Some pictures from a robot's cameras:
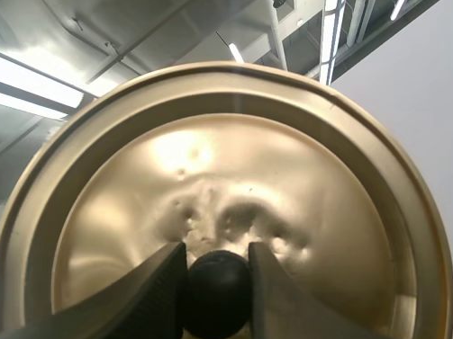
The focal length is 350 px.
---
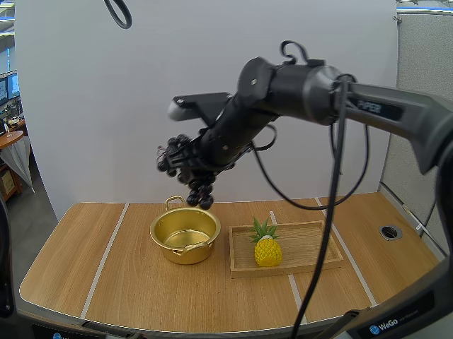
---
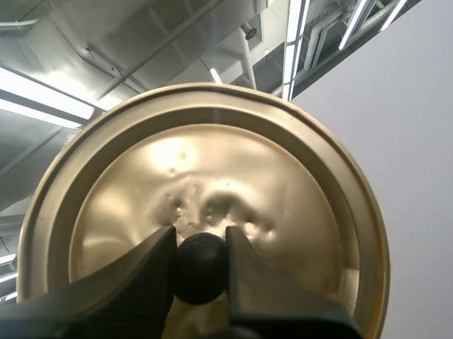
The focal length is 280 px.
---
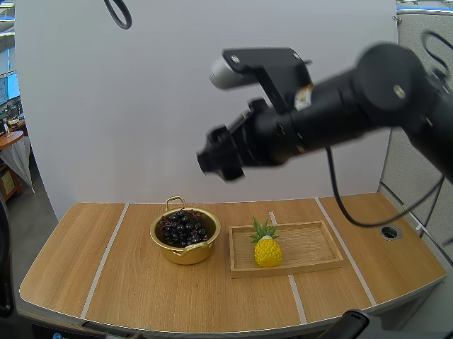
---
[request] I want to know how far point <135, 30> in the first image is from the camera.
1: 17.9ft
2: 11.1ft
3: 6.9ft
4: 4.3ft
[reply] 3
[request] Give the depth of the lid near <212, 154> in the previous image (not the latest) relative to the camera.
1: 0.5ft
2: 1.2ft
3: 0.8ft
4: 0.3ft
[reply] 1
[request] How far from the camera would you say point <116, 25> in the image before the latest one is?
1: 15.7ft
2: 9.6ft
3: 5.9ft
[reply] 3
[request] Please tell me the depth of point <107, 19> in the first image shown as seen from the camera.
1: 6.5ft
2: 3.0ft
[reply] 1
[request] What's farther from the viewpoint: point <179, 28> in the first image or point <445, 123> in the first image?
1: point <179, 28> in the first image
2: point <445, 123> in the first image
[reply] 1
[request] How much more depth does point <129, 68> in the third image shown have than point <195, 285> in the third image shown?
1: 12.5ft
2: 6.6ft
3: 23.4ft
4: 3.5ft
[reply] 2
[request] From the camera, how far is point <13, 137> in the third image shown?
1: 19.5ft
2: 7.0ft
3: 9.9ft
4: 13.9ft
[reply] 2
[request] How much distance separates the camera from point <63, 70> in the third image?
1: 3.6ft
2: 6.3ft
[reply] 2
